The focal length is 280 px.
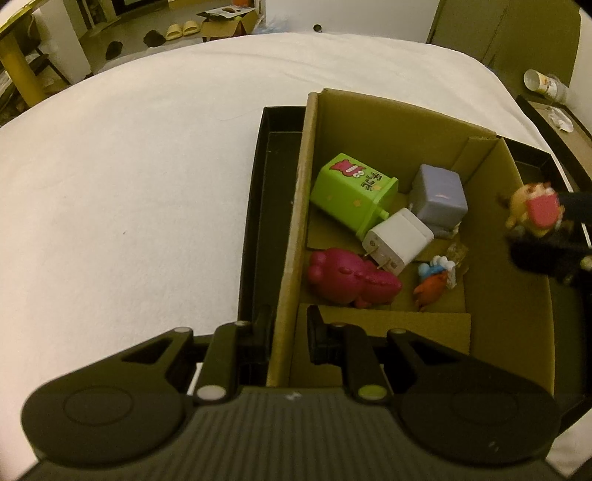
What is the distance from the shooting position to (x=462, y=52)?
919 mm

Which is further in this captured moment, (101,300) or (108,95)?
(108,95)

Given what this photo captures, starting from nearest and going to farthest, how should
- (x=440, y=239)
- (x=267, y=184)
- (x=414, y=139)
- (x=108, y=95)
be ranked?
(x=414, y=139) → (x=440, y=239) → (x=267, y=184) → (x=108, y=95)

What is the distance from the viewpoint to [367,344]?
8.4 centimetres

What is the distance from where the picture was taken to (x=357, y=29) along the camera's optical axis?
114.3 cm

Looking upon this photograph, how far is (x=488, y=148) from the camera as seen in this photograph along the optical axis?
17.5 centimetres

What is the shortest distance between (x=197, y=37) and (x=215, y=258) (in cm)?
170.3

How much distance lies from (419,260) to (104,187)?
1.112 feet

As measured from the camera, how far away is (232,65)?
35.4 cm

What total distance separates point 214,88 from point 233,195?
0.20 m

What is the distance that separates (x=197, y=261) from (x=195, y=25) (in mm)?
1859

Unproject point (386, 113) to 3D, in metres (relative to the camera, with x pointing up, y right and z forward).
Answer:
(0.099, 0.069, 0.177)

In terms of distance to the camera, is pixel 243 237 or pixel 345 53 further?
pixel 345 53

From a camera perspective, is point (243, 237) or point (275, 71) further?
point (275, 71)

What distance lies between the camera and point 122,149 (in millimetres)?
287

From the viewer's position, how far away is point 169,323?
206mm

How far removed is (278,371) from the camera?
101mm

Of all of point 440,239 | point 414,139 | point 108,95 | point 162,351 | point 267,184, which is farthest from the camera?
point 108,95

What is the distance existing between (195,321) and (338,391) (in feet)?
0.57

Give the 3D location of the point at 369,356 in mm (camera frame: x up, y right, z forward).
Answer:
(-32, 23, 77)

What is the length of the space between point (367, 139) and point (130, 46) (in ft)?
6.85

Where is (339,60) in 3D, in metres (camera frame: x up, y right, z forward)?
(0.302, 0.074, 0.363)

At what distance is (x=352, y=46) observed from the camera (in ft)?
1.26
